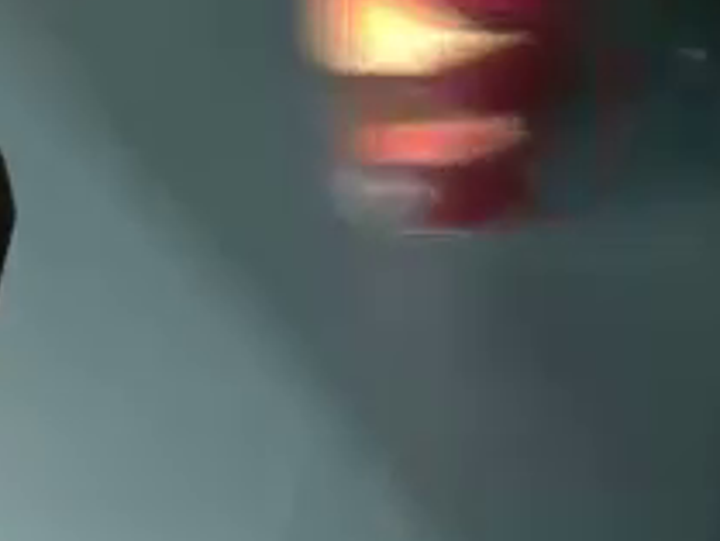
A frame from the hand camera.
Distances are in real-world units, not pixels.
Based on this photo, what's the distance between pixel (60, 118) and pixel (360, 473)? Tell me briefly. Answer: The distance from pixel (60, 118) to pixel (360, 473) is 168 mm.
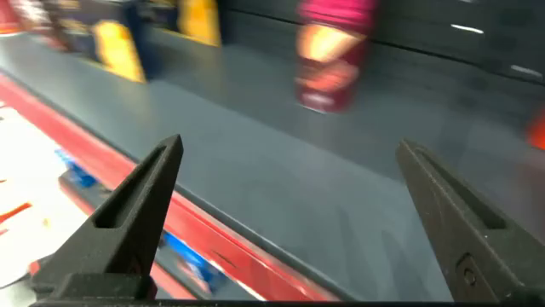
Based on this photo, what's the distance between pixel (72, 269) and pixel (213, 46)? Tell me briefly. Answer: The distance from pixel (72, 269) to pixel (213, 46) is 479 mm.
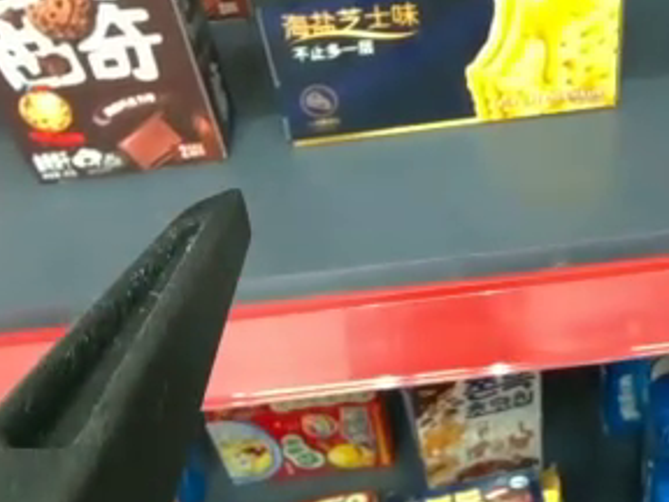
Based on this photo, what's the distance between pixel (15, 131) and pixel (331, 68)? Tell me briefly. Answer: The distance from pixel (15, 131) to pixel (331, 68) is 137 mm.
